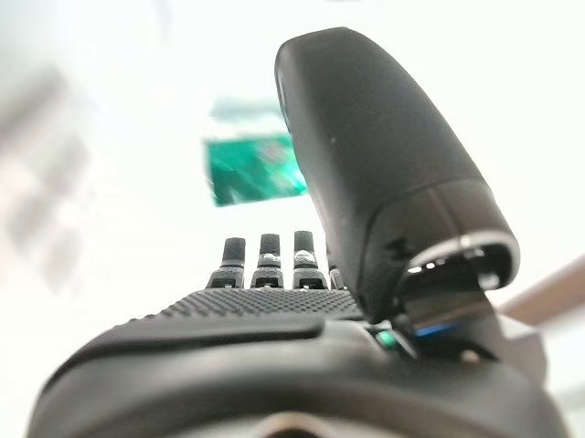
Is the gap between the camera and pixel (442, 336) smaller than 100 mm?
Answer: yes
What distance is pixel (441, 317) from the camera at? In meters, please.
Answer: about 0.051 m
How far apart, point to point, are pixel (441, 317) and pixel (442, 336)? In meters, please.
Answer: about 0.003 m
